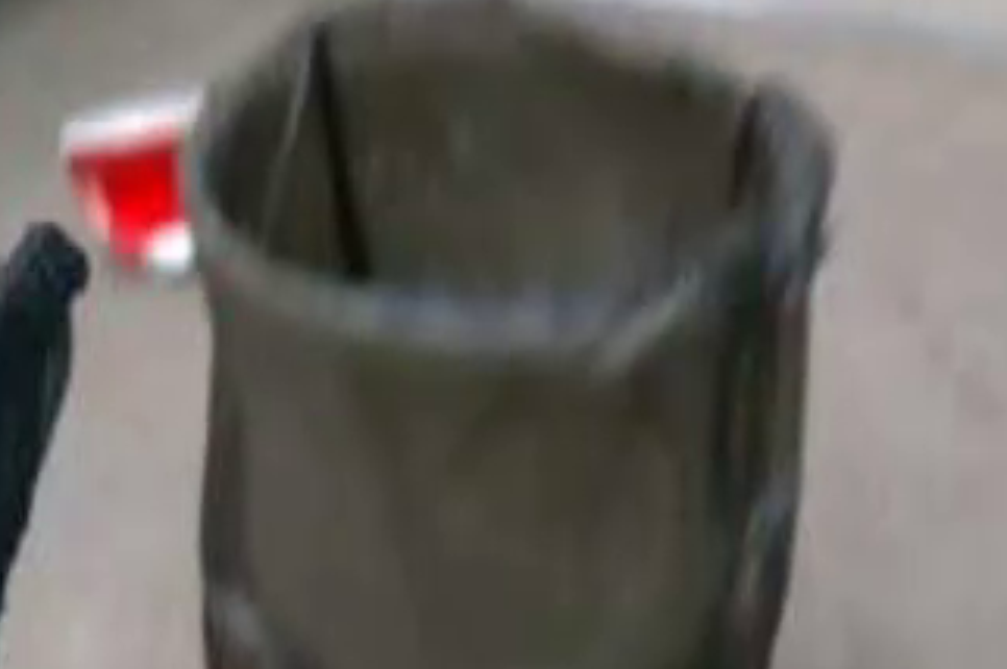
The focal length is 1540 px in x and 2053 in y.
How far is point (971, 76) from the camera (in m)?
1.48
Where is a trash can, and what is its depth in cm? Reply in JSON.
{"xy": [501, 232], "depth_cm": 72.6}
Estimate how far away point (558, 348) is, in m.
0.49
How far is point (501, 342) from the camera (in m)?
0.48
